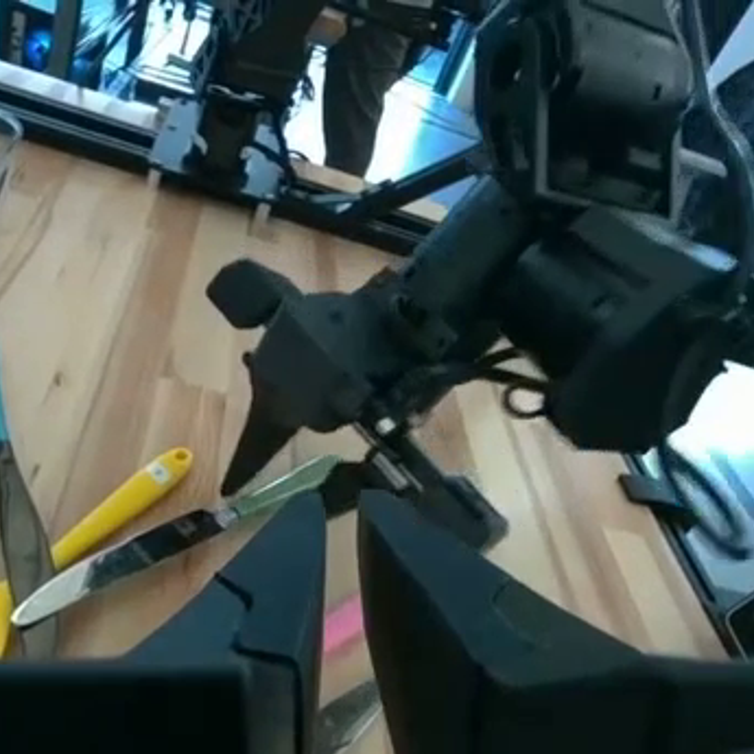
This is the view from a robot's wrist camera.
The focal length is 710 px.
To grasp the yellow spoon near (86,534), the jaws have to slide left.
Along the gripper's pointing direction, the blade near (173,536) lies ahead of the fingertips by 19.4 centimetres.
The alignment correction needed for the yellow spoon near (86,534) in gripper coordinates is 10.0 centimetres left and 11.5 centimetres down.
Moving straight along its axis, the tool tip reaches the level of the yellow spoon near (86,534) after 19.0 centimetres.
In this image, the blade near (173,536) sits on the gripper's left.
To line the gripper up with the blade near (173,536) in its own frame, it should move 6.0 centimetres left and 11.8 centimetres down.
